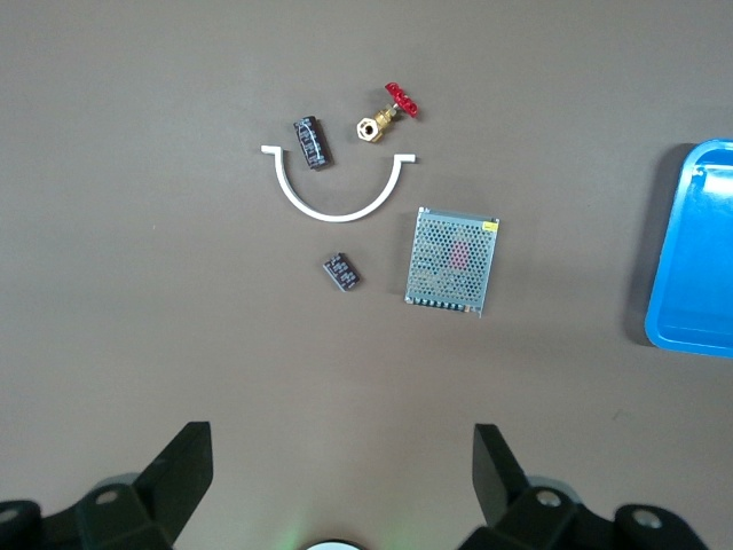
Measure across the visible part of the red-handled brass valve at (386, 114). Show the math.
Physical span: about 7.5 cm
Opposite edges: (361, 139), (406, 95)
Span in the image = sqrt((406 - 361)^2 + (139 - 95)^2) = 63 px
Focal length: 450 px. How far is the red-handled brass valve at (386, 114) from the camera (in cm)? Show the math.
Distance from the camera = focal length * physical span / span in the image = 450 * 7.5 / 63 = 53.6 cm
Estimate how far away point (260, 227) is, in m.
0.61
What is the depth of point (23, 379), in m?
0.68
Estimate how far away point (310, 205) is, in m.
0.60
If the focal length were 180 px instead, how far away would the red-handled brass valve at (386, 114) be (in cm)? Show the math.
Distance from the camera = focal length * physical span / span in the image = 180 * 7.5 / 63 = 21.4 cm
